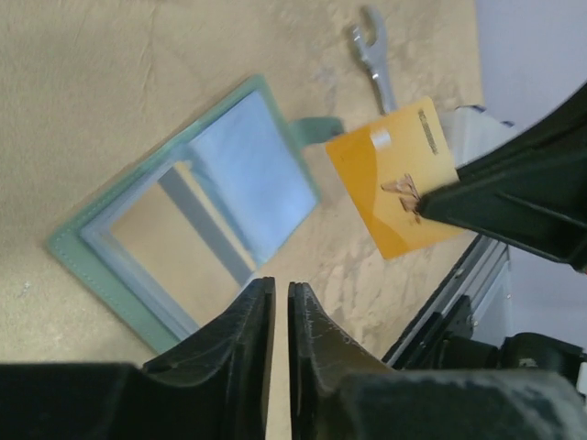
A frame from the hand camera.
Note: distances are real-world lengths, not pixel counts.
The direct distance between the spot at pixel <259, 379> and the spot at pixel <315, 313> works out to one inch.
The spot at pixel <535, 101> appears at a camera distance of twenty-two inches.
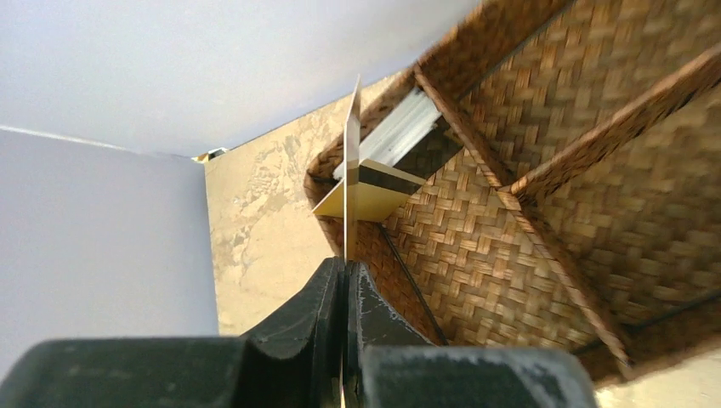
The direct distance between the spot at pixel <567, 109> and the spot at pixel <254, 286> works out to thirteen inches.
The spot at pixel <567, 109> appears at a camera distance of nine inches.
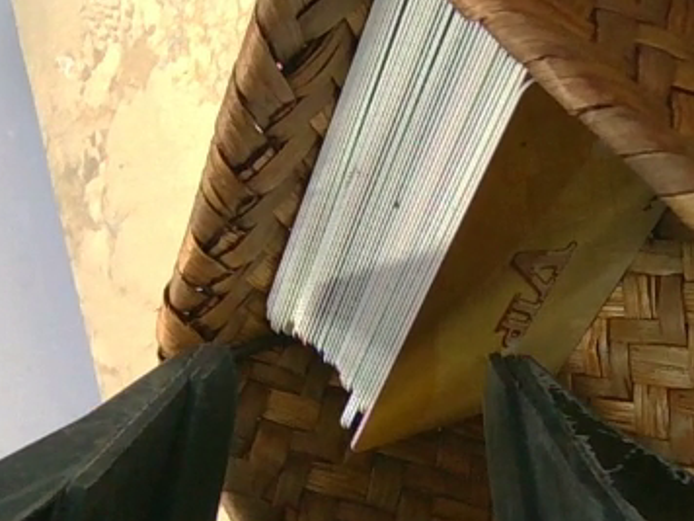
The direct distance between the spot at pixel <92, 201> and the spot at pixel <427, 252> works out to eleven inches.
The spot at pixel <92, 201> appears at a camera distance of fifteen inches.
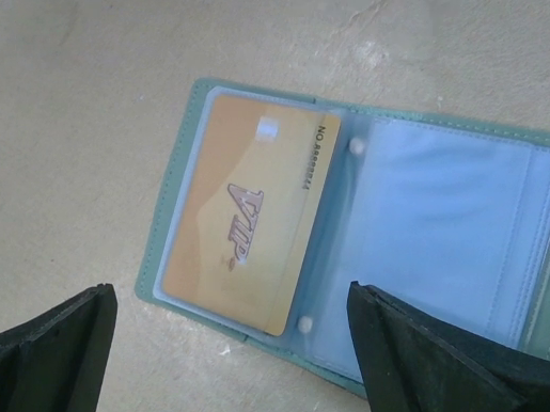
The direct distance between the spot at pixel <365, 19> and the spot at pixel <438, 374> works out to six inches.
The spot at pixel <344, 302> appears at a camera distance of seven inches.
